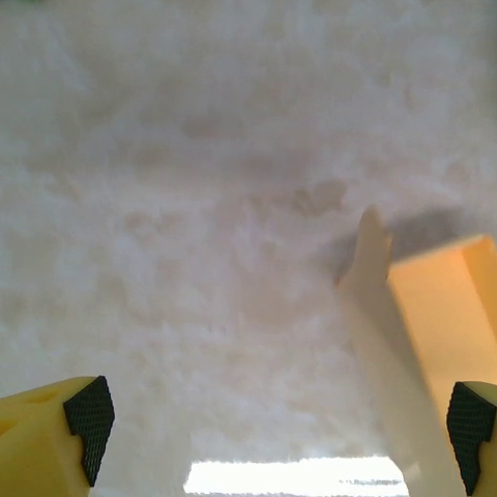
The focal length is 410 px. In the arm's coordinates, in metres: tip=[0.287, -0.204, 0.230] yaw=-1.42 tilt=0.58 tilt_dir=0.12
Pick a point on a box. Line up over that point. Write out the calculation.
Box: pixel (460, 321)
Going straight down, the gripper lands at: (274, 332)
Error right in the image ≈ 0.139 m
Error up in the image ≈ 0.009 m
Image right, in the arm's axes = (cos(yaw), sin(yaw)) = (cos(-1.42), sin(-1.42)) = (0.150, -0.989)
Image up, in the arm's axes = (-sin(yaw), cos(yaw)) = (0.989, 0.150)
Move = error right × image right + error up × image up = 0.139 × (0.150, -0.989) + 0.009 × (0.989, 0.150) = (0.030, -0.136) m
Goal = tip + move = (0.287, -0.204) + (0.030, -0.136) = (0.317, -0.340) m
Distance to move = √(0.030² + (-0.136)²) = 0.139 m
Already lined up (within 0.02 m)? 0.139 ≥ 0.02, so no
